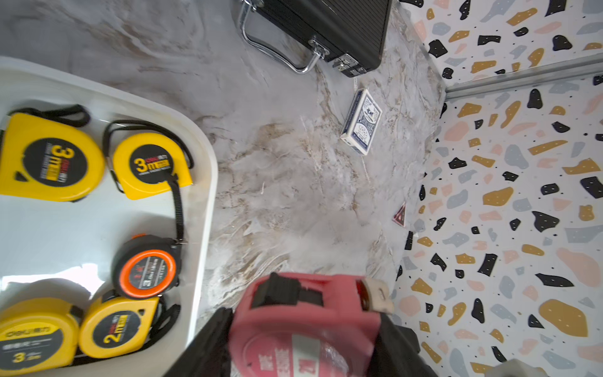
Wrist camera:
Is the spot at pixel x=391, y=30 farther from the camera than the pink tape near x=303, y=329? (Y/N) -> Y
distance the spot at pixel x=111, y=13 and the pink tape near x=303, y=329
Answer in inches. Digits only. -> 11.1
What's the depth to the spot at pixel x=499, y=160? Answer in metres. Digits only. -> 0.540
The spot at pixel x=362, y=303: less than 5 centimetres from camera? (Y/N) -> N
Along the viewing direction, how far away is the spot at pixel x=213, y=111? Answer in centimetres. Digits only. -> 24.9
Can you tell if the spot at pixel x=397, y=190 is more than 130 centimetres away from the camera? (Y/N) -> N
